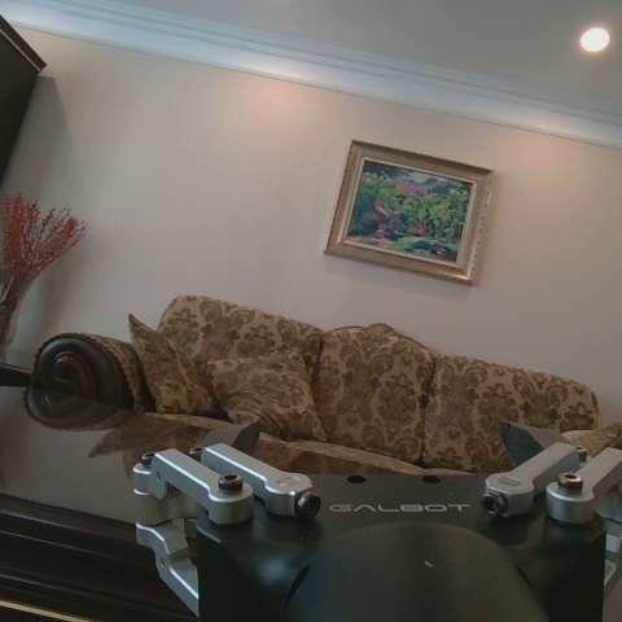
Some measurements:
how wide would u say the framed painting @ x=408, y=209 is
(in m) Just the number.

0.771

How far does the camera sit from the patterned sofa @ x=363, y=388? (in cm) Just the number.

218.6

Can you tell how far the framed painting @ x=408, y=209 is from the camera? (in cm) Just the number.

262.7

